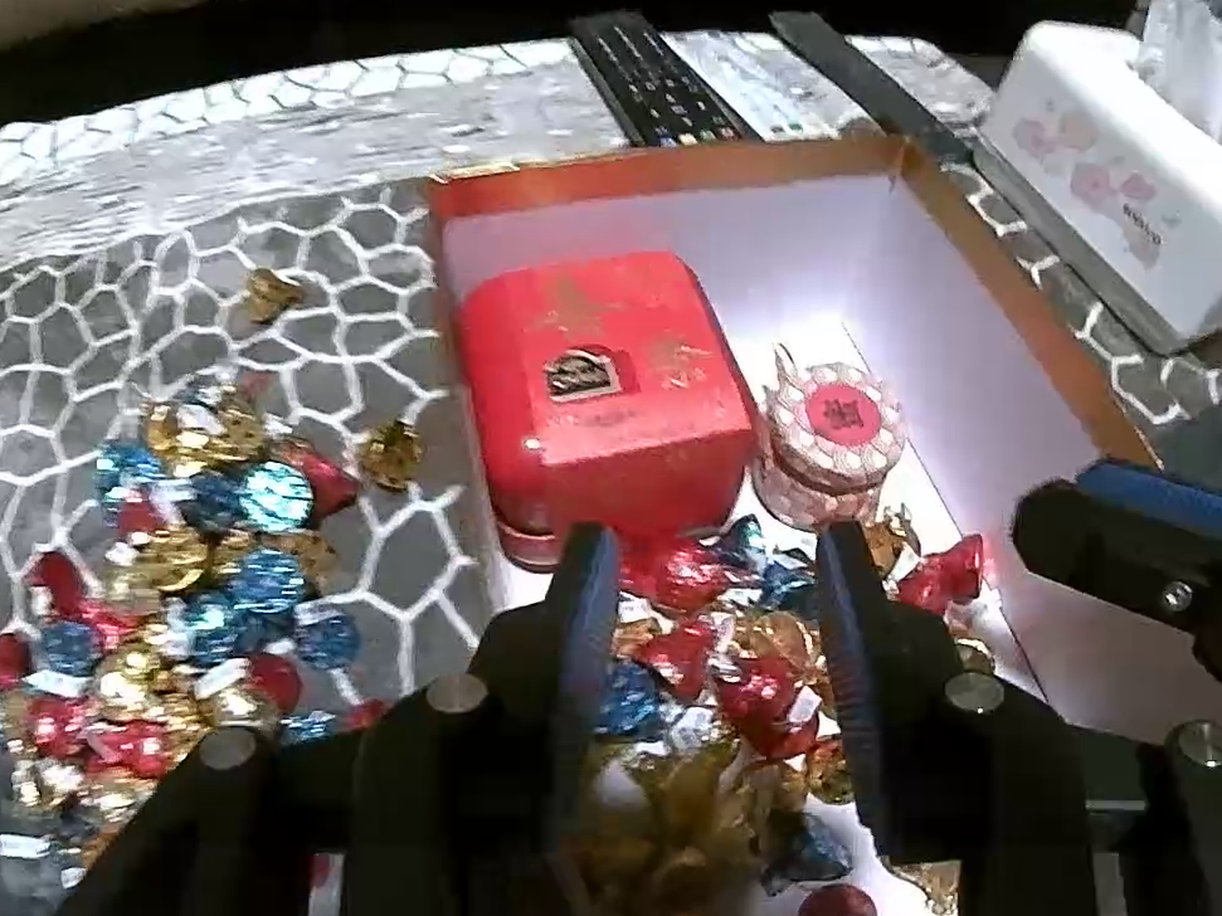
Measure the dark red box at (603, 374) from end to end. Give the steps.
Actual span ≈ 8.3 cm
Endpoints: (577, 262), (642, 536)
Span in pixels = √((642 - 577)² + (536 - 262)²) = 282 px
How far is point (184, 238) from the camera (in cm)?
30.1
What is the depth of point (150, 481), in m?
0.204
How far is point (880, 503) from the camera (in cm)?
26.1
